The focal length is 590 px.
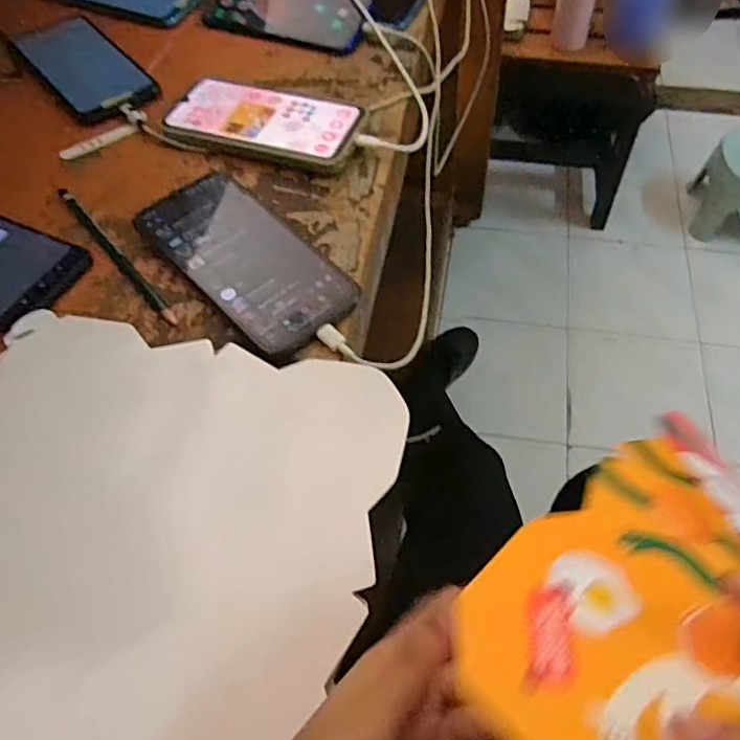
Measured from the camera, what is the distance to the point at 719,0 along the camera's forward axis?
2.078m

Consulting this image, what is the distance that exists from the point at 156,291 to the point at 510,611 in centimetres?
32.1

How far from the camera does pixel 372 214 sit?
0.447 m

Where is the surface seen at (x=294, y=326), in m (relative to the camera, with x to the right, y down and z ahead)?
(-0.047, -0.029, 0.383)

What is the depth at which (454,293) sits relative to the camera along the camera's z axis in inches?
59.33

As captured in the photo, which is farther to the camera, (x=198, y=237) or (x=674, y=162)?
(x=674, y=162)

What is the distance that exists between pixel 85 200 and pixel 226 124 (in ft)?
0.410

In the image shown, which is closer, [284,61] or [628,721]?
[628,721]

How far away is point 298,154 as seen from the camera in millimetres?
462

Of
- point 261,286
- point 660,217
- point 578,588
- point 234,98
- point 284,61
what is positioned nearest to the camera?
point 578,588

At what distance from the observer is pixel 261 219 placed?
1.440 feet

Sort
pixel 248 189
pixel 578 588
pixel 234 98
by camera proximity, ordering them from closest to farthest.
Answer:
pixel 578 588 → pixel 248 189 → pixel 234 98

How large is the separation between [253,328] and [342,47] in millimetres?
341

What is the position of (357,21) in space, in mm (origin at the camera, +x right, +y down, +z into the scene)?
(-11, -339, 567)

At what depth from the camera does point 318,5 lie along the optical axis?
0.579 metres

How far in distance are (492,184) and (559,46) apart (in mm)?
386

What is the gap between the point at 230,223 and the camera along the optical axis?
1.440 ft

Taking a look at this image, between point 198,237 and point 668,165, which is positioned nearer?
point 198,237

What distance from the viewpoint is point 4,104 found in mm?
534

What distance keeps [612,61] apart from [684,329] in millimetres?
625

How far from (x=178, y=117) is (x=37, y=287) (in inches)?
7.29

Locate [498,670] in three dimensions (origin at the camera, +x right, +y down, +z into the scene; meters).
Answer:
(0.040, 0.093, 0.180)

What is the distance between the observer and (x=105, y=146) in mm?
507
